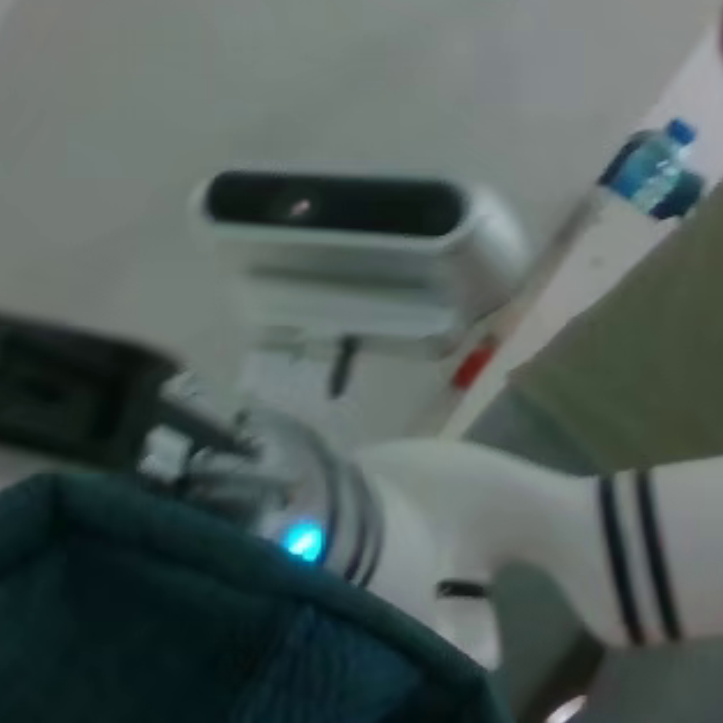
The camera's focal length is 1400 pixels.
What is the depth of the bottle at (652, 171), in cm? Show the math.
True size ≈ 10.1 cm
Opposite edges: (627, 200), (691, 127)
Apparent size = √((691 - 627)² + (200 - 127)²) = 97 px
Depth = focal length × true size / apparent size = 1400 × 10.1 / 97 = 145.8 cm
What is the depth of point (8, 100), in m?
1.355
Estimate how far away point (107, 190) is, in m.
1.385
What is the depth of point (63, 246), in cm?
139.4
